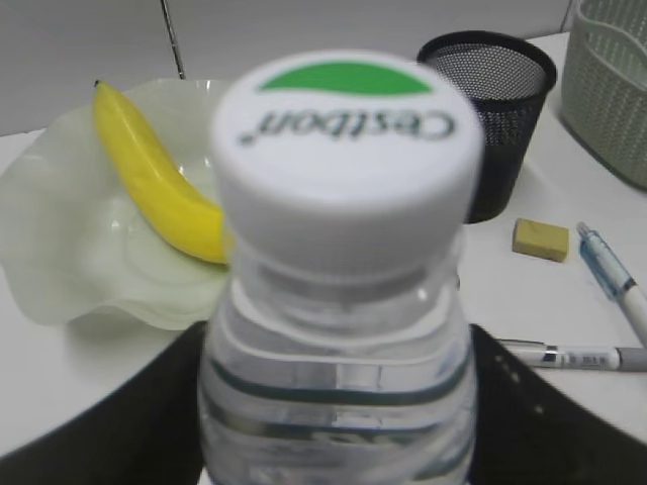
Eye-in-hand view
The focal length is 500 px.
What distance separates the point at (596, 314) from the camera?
Approximately 29.1 cm.

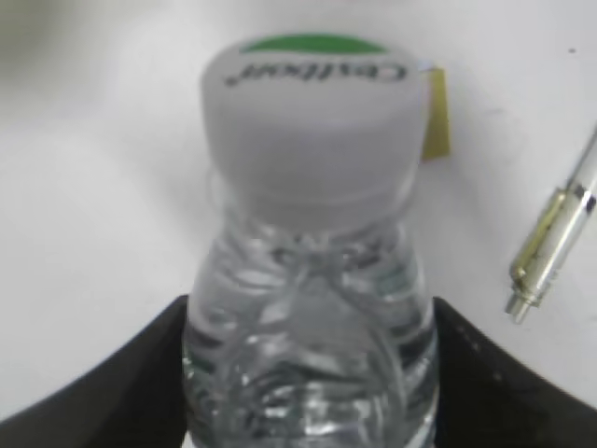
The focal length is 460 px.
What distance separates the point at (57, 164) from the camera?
Approximately 18.8 cm.

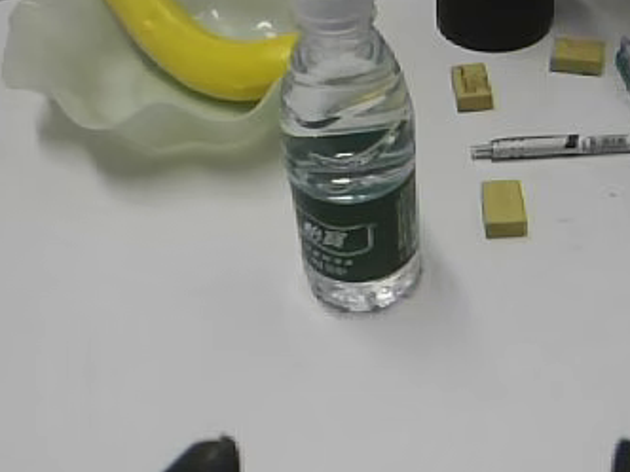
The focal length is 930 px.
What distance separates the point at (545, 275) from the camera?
Approximately 45.7 cm.

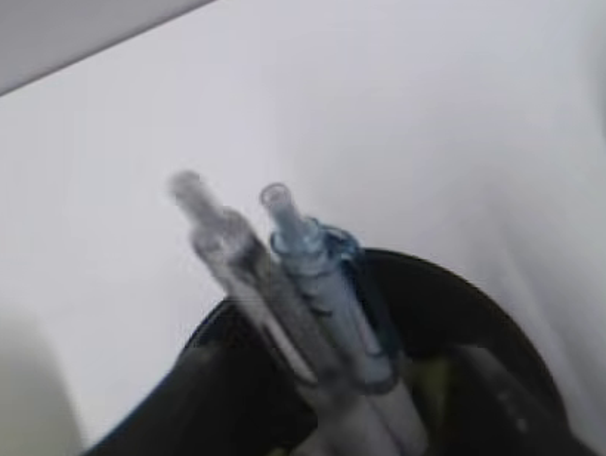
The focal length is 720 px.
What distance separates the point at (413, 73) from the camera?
Approximately 27.3 cm.

